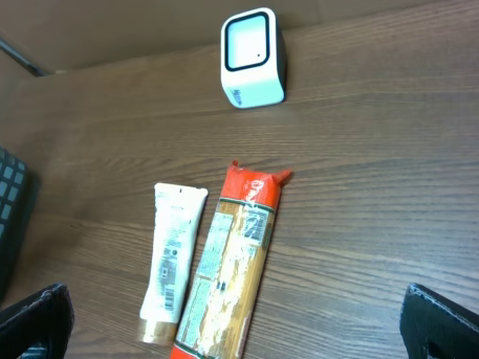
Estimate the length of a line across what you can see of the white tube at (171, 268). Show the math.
True size ≈ 20.0 cm
Edge pixels: (162, 344), (181, 187)
Size in the image = √((181 - 162)² + (344 - 187)²) = 158 px
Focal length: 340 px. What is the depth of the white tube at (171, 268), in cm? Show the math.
Depth = focal length × true size / size in the image = 340 × 20.0 / 158 = 43.0 cm
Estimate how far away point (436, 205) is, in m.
0.368
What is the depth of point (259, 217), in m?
0.417
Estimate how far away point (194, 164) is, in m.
0.545
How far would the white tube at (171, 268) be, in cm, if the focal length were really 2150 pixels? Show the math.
Depth = focal length × true size / size in the image = 2150 × 20.0 / 158 = 272.2 cm
